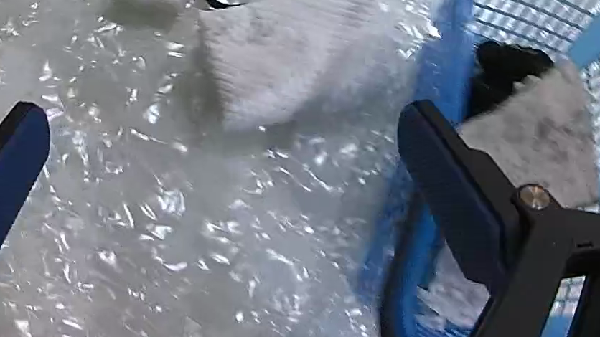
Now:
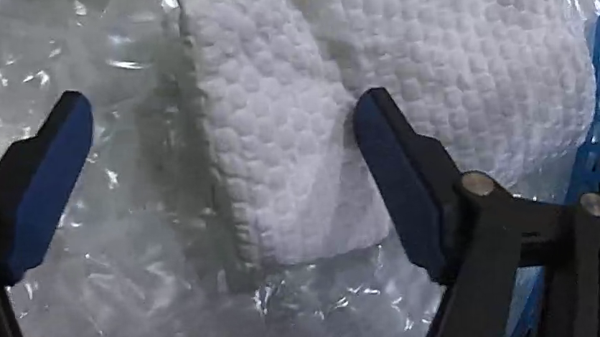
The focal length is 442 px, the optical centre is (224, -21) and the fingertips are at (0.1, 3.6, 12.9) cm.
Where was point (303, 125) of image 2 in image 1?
[250, 60]
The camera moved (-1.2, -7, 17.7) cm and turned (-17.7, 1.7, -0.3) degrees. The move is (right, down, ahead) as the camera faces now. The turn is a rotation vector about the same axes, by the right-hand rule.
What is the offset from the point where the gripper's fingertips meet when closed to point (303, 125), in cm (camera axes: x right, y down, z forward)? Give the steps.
Same point in image 1: (250, 60)
Lens distortion: small
Without the rotation = (250, 60) rotated by (17.7, -1.7, 0.3) degrees = (237, -78)
Disparity in y = -78 − 125 = -203 px
Pixels from centre = -78 − (-21) = -57 px
Depth = (focal length × move down − pixels from centre × move ahead) / disparity = (442 × (-7) − (-57) × 17.7) / (-203) = (-3094 − (-1008.9)) / (-203) = -2085.1 / (-203) = 10.3 cm
Right of the camera ≈ 1.9 cm
Down from the camera ≈ 3.6 cm
From the fingertips = (right, down, depth) − fingertips = (1.9, 3.6, 10.3) − (0.1, 3.6, 12.9) = (1.8, 0.0, -2.6) cm
Between the fingers? maybe
